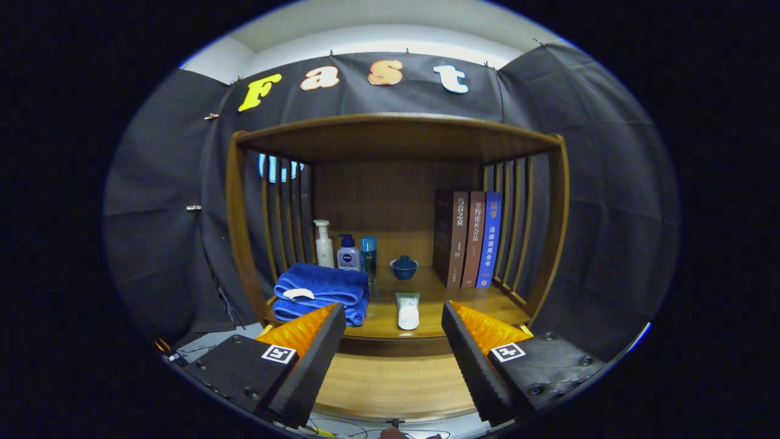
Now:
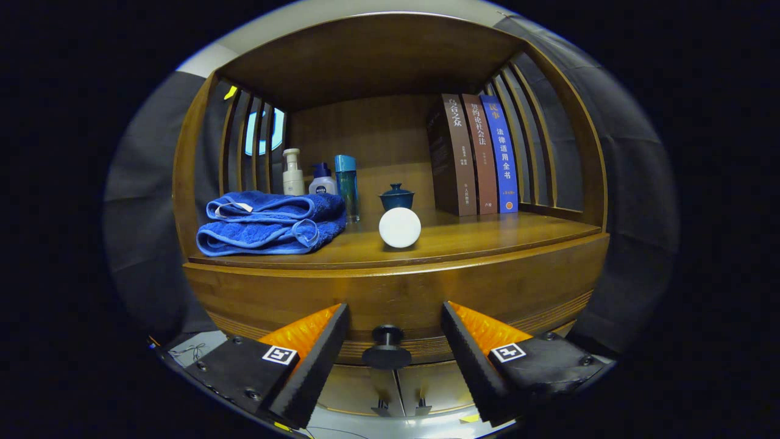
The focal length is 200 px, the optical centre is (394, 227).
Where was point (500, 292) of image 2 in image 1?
hidden
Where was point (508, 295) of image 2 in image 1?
hidden
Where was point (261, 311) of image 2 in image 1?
hidden
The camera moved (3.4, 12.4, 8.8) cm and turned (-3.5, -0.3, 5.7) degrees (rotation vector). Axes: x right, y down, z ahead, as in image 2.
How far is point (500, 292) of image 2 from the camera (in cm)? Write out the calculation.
Match in image 1: hidden, so can't triangulate
Depth ≈ 13.7 cm
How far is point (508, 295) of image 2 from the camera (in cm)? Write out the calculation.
Match in image 1: hidden, so can't triangulate
Depth ≈ 13.8 cm
